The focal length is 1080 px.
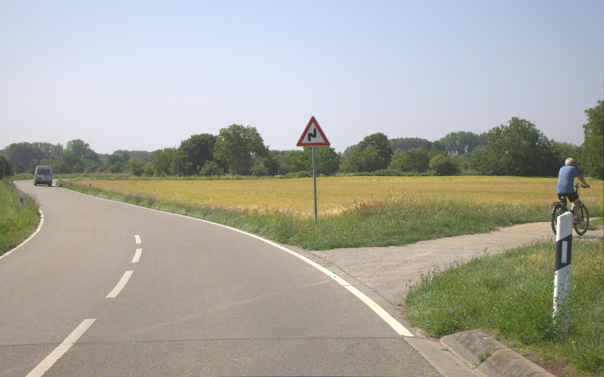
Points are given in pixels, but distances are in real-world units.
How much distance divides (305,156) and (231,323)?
51.4ft

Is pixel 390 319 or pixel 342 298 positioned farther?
pixel 342 298

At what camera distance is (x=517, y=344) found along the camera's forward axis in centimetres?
852

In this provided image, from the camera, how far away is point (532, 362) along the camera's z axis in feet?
25.7

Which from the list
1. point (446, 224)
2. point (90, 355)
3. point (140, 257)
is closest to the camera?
point (90, 355)

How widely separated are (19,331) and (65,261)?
394 inches

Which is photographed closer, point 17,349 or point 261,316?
point 17,349

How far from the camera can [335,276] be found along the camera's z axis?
51.7 feet

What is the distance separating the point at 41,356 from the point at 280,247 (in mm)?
13524

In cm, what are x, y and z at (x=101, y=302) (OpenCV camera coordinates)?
(-239, 141, 1297)

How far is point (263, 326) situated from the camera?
10703 mm

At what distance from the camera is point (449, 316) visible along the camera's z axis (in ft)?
33.2

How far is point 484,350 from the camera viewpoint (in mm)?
8648

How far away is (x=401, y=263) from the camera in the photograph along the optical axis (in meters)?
17.2

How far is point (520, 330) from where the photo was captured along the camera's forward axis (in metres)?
8.57

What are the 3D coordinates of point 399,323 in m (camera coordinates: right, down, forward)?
(1.00, 1.39, 10.87)

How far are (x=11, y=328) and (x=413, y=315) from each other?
4184 millimetres

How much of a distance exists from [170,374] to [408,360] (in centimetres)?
192

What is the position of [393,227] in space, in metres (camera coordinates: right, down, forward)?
(1.93, 0.88, 22.26)

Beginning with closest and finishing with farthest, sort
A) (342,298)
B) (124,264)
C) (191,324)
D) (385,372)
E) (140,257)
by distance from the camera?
(385,372), (191,324), (342,298), (124,264), (140,257)

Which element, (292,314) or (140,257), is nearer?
(292,314)

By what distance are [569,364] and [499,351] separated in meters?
0.93

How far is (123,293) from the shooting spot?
1394 centimetres
